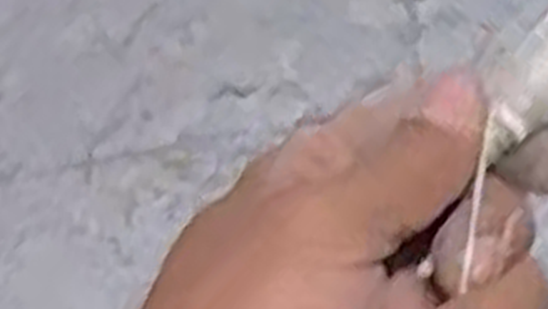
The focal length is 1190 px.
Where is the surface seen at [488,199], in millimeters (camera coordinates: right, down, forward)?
(51, 11, 286)

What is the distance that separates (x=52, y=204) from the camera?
56.7cm

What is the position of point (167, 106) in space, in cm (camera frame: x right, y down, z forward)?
(-5.0, -2.3, 56.5)

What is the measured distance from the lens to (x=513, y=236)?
0.939 feet

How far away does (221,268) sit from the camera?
263 millimetres

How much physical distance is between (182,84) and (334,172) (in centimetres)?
29.5

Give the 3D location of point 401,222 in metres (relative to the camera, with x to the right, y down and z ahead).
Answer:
(0.029, 0.016, 0.274)

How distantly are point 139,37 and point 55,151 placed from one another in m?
0.067

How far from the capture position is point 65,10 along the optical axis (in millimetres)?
521

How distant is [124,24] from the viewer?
20.98 inches

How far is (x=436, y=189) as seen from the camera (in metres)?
0.283

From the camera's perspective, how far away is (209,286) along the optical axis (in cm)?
26.3

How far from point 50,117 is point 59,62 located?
2.8 centimetres

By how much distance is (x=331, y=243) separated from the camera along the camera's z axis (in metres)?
0.258
